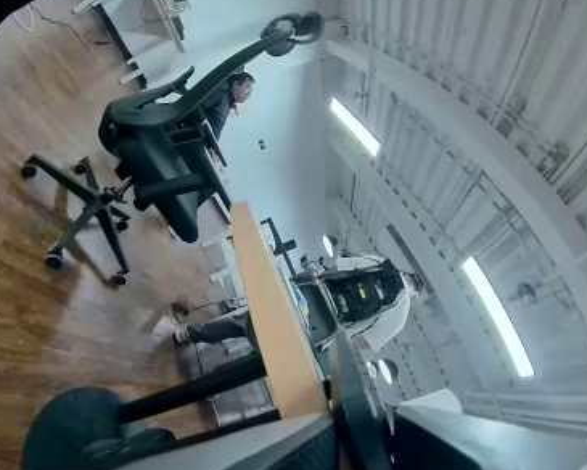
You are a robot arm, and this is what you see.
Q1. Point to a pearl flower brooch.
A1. No pearl flower brooch in view.

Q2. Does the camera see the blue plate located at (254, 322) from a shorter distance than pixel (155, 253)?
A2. Blue plate not found.

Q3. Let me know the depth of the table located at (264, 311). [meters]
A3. 0.15 m.

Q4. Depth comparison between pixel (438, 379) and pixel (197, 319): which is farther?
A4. Pixel (438, 379).

